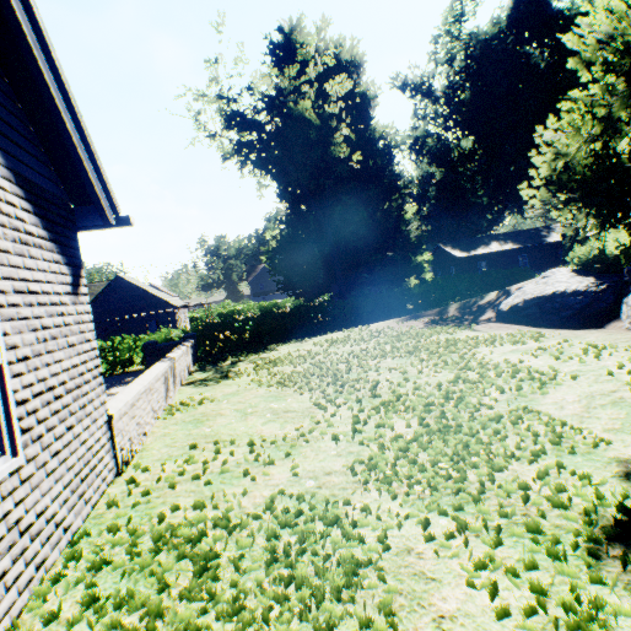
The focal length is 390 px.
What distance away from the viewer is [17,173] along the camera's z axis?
154 inches

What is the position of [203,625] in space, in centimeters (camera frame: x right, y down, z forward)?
(-67, 189, 260)

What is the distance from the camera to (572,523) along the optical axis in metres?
2.95

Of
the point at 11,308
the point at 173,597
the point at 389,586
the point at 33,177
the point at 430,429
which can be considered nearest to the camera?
the point at 389,586

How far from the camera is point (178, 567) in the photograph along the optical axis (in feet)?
10.3

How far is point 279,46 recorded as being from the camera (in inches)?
1130

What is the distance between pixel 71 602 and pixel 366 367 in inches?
270

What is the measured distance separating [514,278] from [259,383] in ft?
78.7

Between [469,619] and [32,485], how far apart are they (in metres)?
3.39

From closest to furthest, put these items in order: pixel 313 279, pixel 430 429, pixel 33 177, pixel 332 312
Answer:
1. pixel 33 177
2. pixel 430 429
3. pixel 332 312
4. pixel 313 279

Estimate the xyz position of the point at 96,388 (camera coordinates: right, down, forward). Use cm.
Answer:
(-268, 87, 509)

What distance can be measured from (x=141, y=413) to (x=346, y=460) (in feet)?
12.4

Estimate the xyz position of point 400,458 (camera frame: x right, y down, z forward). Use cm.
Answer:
(97, 158, 447)

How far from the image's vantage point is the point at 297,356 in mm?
12280

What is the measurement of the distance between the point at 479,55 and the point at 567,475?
37860mm

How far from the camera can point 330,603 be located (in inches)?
101

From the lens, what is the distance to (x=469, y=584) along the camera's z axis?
8.53 feet

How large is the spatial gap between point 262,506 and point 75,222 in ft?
13.7

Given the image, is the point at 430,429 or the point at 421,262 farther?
the point at 421,262

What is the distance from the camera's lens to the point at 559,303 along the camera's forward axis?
9823 mm

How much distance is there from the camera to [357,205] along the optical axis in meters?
30.7

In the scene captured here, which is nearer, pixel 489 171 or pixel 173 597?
pixel 173 597

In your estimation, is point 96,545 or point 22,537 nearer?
point 22,537
